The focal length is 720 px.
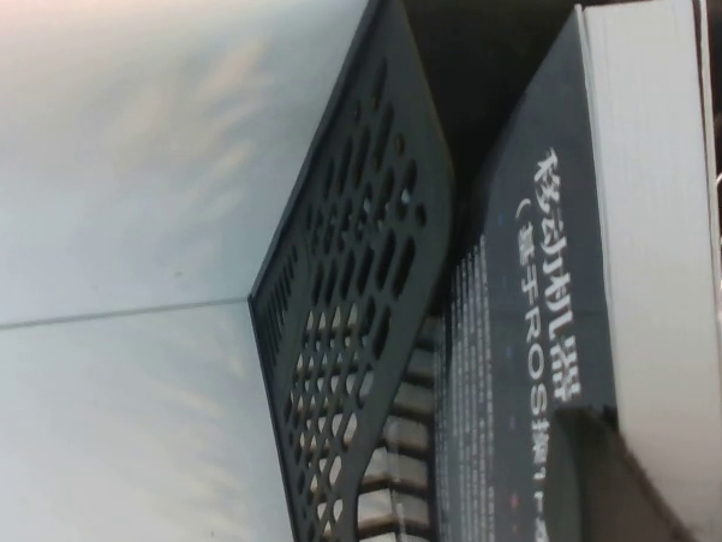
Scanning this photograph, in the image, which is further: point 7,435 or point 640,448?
point 7,435

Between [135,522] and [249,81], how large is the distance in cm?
27.4

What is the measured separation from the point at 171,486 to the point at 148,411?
49 millimetres

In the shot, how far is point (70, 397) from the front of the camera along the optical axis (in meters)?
0.45

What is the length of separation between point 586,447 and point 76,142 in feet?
0.89

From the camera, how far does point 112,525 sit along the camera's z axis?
0.42m

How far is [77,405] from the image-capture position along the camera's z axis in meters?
0.45

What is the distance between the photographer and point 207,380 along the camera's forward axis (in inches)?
18.73

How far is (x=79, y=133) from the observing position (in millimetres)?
303

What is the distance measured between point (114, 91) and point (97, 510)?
256 mm

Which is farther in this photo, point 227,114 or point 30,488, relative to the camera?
point 30,488

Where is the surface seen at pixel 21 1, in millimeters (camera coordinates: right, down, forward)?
(-108, -85, 231)

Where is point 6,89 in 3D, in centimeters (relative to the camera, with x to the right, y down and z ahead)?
(-13.0, -6.7, 26.9)

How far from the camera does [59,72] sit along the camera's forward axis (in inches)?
10.48

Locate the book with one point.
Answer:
(542, 278)

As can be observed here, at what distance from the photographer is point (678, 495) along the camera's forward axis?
105mm

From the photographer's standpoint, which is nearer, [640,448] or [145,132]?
[640,448]

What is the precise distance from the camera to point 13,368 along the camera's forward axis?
17.57 inches
